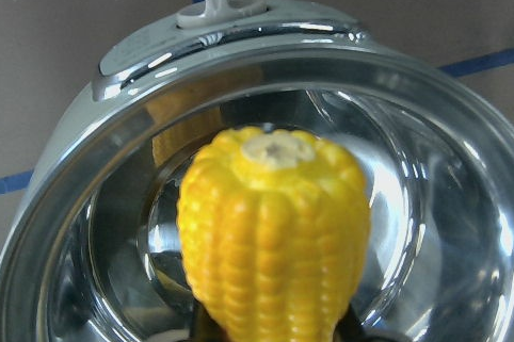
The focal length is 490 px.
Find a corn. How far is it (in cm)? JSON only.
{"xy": [274, 220], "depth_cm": 10.7}
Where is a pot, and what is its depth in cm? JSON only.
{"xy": [462, 273], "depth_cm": 24.5}
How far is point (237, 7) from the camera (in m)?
0.20
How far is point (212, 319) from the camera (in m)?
0.13
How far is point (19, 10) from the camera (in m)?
0.28
